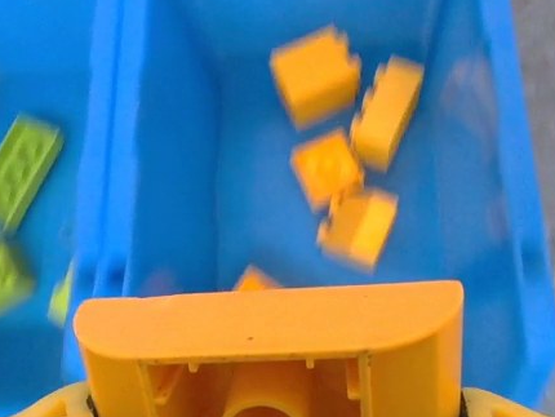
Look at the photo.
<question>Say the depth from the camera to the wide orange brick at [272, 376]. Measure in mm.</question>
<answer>76</answer>
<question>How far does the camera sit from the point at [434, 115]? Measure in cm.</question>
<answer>28.3</answer>
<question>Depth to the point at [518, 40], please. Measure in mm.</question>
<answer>307</answer>
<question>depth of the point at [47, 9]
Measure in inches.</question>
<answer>11.0</answer>
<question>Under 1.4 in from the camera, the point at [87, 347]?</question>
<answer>no</answer>
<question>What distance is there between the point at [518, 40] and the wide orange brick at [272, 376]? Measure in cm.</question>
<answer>30.3</answer>
